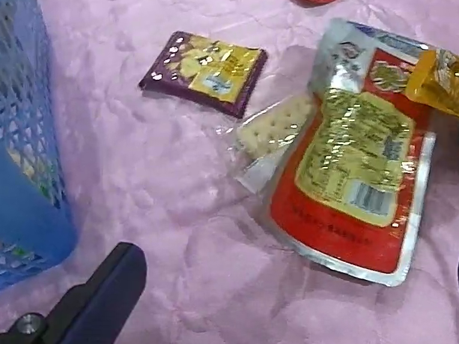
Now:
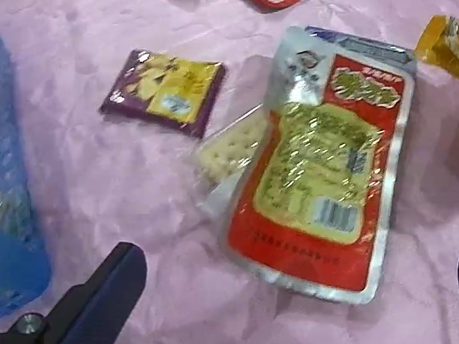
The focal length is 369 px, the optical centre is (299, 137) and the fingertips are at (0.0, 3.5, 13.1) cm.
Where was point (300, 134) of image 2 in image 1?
[340, 119]
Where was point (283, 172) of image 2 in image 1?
[323, 153]
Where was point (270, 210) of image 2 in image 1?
[309, 188]
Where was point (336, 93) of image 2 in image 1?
[375, 84]
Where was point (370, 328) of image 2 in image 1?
[397, 312]
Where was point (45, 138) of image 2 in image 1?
[79, 110]
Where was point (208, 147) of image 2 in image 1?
[248, 126]
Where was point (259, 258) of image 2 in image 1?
[296, 234]
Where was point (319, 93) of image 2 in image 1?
[360, 83]
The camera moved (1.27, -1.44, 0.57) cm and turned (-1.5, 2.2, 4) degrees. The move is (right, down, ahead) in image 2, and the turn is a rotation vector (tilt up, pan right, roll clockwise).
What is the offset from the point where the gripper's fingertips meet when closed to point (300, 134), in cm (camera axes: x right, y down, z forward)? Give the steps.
In image 1: (340, 119)
Lens distortion: small
With the camera's turn undone = (340, 119) rotated by (1.5, -2.2, -4) degrees = (324, 107)
Shift in y = 107 − 134 = -27 px
Pixels from centre = 107 − 137 = -30 px
Depth = (focal length × move down − pixels from centre × move ahead) / shift = (369 × (-1.44) − (-30) × 0.57) / (-27) = (-531.36 − (-17.1)) / (-27) = -514.26 / (-27) = 19.0 cm
Right of the camera = (x − centre x) × depth / focal length = (300 − 299) × 19.0 / 369 = 0.1 cm
Down from the camera = (y − centre y) × depth / focal length = (134 − 137) × 19.0 / 369 = -0.2 cm
Offset = (right, down, depth) − fingertips = (0.1, -0.2, 19.0) − (0.0, 3.5, 13.1) = (0.1, -3.7, 5.9) cm
Is that point where the fingertips would close? no
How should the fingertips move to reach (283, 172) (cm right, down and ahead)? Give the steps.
In image 1: (323, 153)
Lens distortion: small
With the camera's turn undone = (323, 153) rotated by (1.5, -2.2, -4) degrees = (310, 142)
Shift in y = 142 − 172 = -30 px
Pixels from centre = 142 − 137 = 5 px
Depth = (focal length × move down − pixels from centre × move ahead) / shift = (369 × (-1.44) − 5 × 0.57) / (-30) = (-531.36 − 2.85) / (-30) = -534.21 / (-30) = 17.8 cm
Right of the camera = (x − centre x) × depth / focal length = (283 − 299) × 17.8 / 369 = -0.8 cm
Down from the camera = (y − centre y) × depth / focal length = (172 − 137) × 17.8 / 369 = 1.7 cm
Offset = (right, down, depth) − fingertips = (-0.8, 1.7, 17.8) − (0.0, 3.5, 13.1) = (-0.8, -1.8, 4.7) cm
Is that point where the fingertips would close? no
